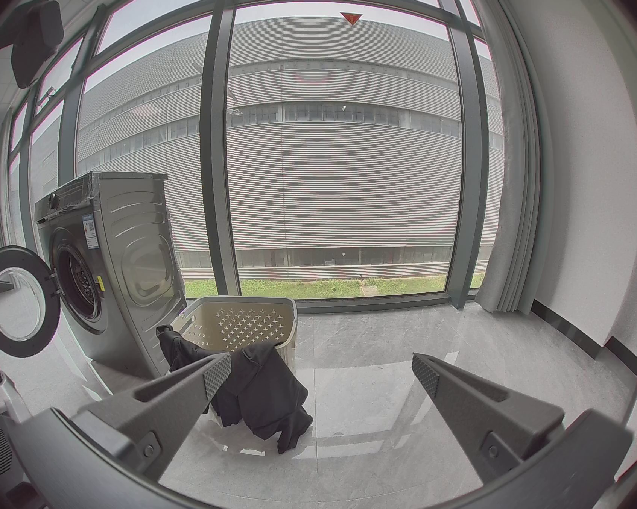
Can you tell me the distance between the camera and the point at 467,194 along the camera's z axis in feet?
3.296

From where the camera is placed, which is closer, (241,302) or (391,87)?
(241,302)

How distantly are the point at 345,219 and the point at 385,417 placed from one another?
3.095ft

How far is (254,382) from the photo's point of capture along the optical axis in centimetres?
39.2

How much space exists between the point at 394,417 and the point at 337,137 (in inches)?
49.80

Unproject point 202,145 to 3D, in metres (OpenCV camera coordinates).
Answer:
(-0.556, -0.526, 0.780)

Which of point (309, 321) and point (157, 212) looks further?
point (309, 321)

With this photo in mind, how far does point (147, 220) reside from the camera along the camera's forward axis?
2.017 feet

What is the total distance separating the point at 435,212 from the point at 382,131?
0.580 m

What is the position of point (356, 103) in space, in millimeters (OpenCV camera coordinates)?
(205, -814, 883)

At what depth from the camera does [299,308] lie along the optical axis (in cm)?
115.3

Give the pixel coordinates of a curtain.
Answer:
(514,194)

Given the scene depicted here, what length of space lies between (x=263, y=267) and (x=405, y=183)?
97.1 centimetres

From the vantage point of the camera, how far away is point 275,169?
38.64 inches

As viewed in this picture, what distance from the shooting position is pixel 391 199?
106.2cm

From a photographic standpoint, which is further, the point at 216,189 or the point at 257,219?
the point at 257,219

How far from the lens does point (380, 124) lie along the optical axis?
925 mm

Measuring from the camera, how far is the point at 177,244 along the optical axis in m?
1.068
